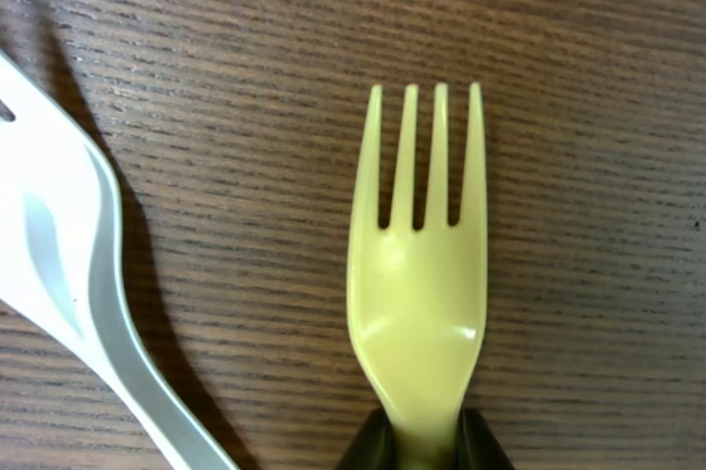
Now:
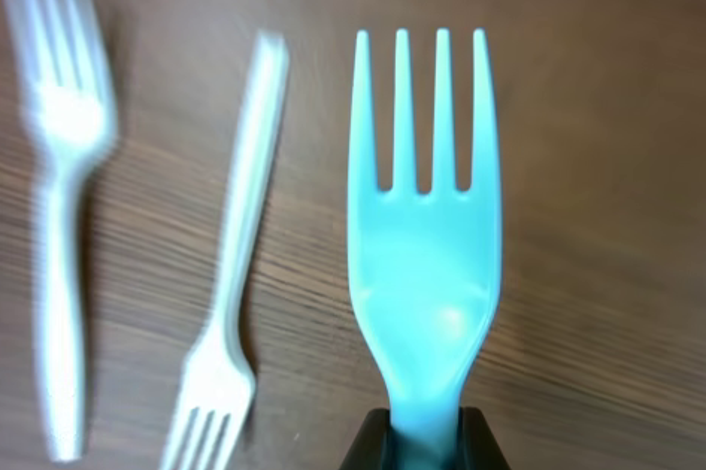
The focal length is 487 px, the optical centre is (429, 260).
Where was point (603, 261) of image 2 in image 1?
[201, 235]
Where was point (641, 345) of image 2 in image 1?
[336, 386]
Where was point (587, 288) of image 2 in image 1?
[184, 298]
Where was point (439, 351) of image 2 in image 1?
moved
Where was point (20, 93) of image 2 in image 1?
out of view
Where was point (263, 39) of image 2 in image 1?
out of view
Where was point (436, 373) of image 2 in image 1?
moved
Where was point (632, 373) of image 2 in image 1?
[334, 441]
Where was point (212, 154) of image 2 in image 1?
out of view
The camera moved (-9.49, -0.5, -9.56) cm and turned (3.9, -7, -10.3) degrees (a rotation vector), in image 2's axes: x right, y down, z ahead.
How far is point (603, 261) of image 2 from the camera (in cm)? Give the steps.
Same point in image 1: (201, 235)
Lens distortion: small
With the camera's turn undone = (201, 235) rotated by (-3.9, 7, 10.3) degrees = (275, 235)
Shift in x = 275 - 603 = -328 px
Pixels from centre = 275 - 429 = -154 px
Depth = (focal length * move right - pixels from centre * move ahead) / shift = (487 * (-9.49) - (-154) * (-9.56)) / (-328) = (-4621.63 - 1472.24) / (-328) = -6093.87 / (-328) = 18.6 cm
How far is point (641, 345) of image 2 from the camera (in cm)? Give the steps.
Same point in image 1: (336, 386)
Lens distortion: small
With the camera's turn undone = (336, 386) rotated by (-3.9, 7, 10.3) degrees = (371, 406)
Shift in x = 371 - 641 = -270 px
Pixels from centre = 371 - 429 = -58 px
Depth = (focal length * move right - pixels from centre * move ahead) / shift = (487 * (-9.49) - (-58) * (-9.56)) / (-270) = (-4621.63 - 554.48) / (-270) = -5176.11 / (-270) = 19.2 cm
